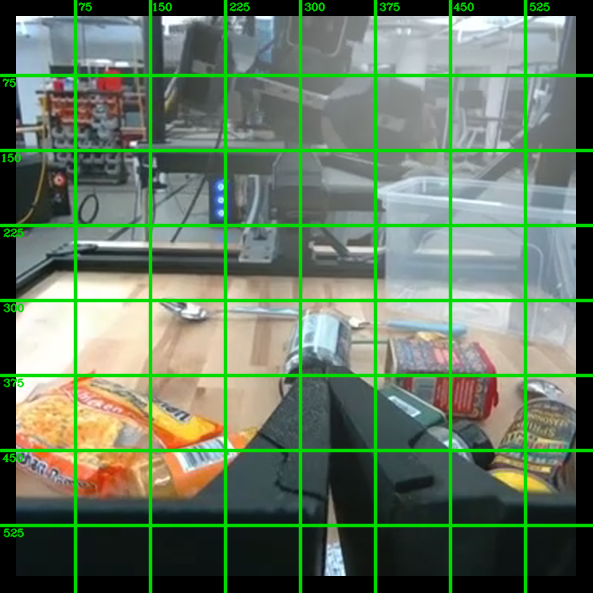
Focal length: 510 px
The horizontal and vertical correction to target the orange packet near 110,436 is 11.8 cm to the left and 13.9 cm down.
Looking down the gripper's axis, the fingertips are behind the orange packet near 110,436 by 18.0 cm.
